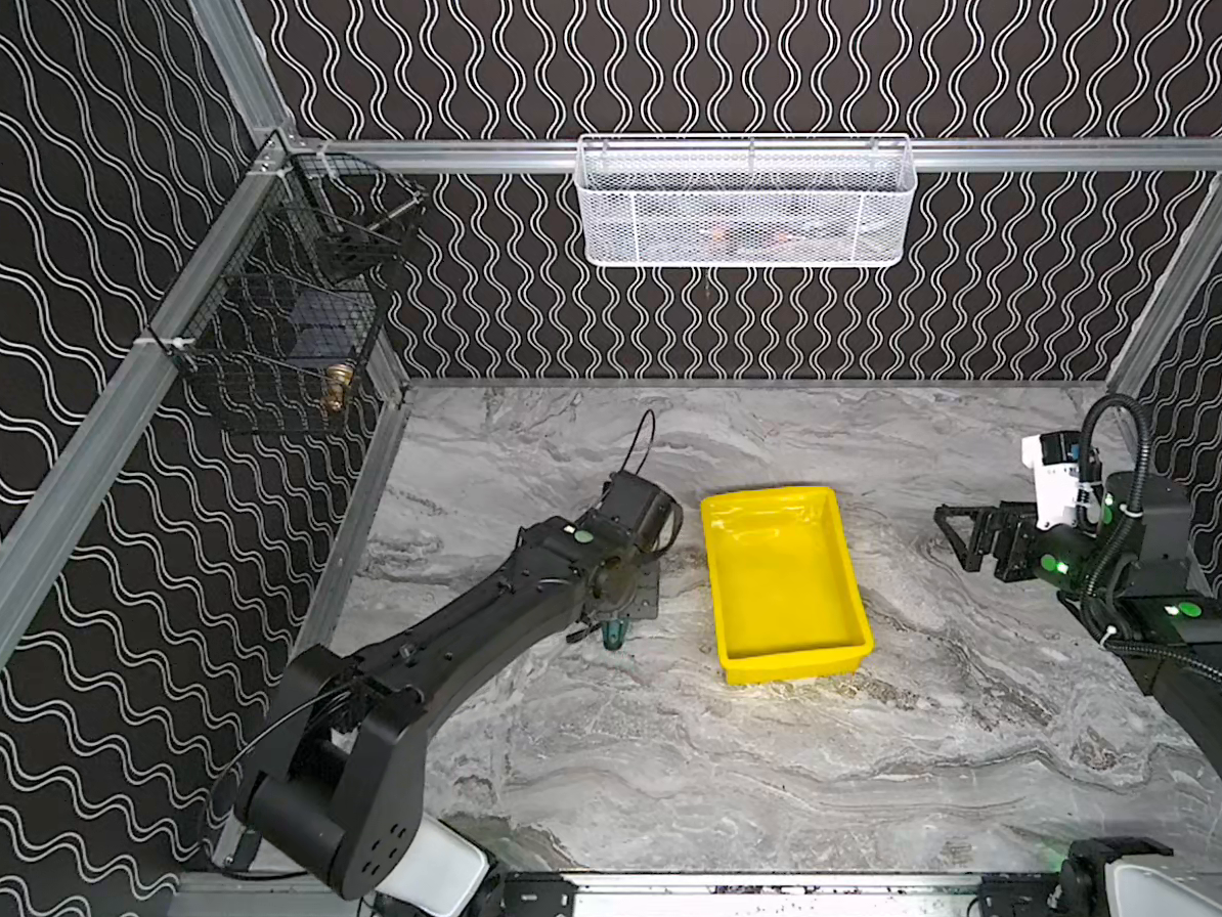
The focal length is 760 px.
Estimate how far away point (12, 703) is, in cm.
59.0
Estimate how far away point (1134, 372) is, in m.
1.219
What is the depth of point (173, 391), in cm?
72.1
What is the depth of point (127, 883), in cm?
71.4
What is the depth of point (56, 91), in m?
0.634
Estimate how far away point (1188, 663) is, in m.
0.545
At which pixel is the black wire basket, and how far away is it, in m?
(291, 314), 0.930 m
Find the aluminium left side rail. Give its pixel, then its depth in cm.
(104, 481), 63.7 cm
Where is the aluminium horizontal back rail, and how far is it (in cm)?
(302, 156), 92.6 cm
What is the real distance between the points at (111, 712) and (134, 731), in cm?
3.4
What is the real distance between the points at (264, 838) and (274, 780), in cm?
3.7
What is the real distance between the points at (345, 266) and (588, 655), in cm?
56.4
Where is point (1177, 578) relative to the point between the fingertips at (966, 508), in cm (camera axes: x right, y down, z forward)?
10.7, 4.6, -19.6
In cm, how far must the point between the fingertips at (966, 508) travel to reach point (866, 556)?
24.0
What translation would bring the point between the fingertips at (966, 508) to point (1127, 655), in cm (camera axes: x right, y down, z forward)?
5.0, 10.1, -22.6
